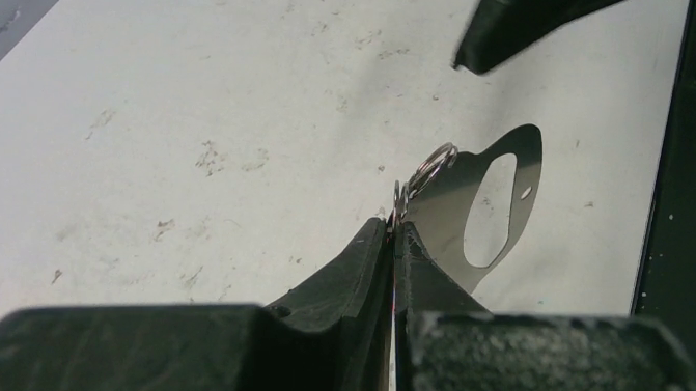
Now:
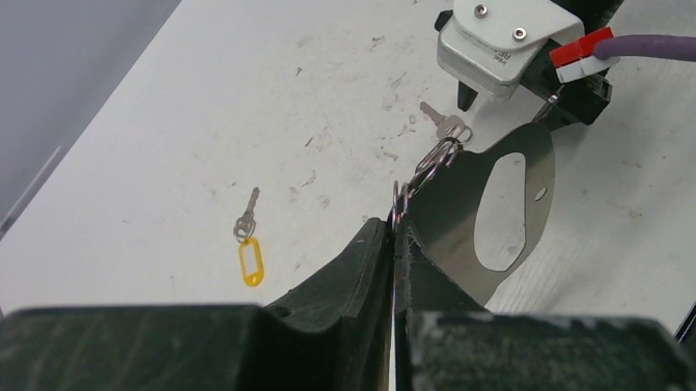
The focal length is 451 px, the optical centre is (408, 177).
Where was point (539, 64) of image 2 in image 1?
moved
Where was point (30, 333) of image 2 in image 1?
on the gripper
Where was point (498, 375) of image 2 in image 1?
on the gripper
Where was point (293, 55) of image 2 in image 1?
[49, 253]
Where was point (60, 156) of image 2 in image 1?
out of view
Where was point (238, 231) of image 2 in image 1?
out of view
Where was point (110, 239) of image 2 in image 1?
out of view
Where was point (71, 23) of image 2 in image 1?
out of view
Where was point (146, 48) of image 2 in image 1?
out of view
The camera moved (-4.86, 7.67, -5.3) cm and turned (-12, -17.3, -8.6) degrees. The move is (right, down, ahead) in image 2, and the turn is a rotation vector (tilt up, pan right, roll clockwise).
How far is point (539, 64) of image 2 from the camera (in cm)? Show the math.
Same point in image 1: it moved, so can't triangulate
Depth ≈ 19.6 cm
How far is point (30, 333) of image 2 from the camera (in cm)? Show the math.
Same point in image 1: it moves with the camera, so can't triangulate
Depth ≈ 3.2 cm
